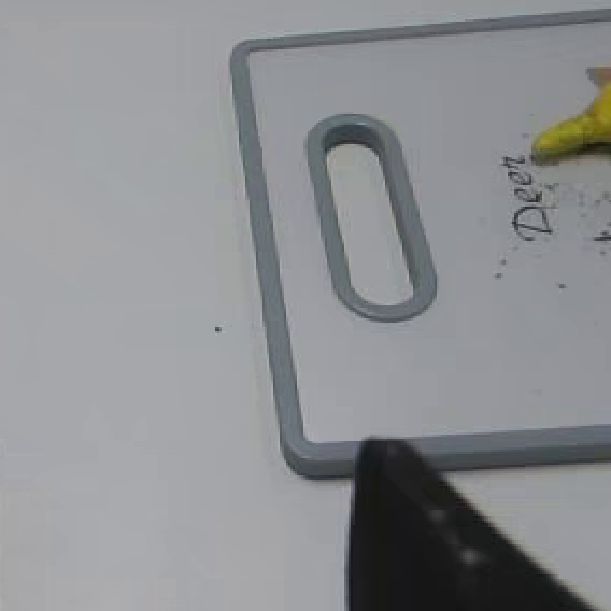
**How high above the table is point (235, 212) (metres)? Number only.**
0.000

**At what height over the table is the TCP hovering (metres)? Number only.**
0.225

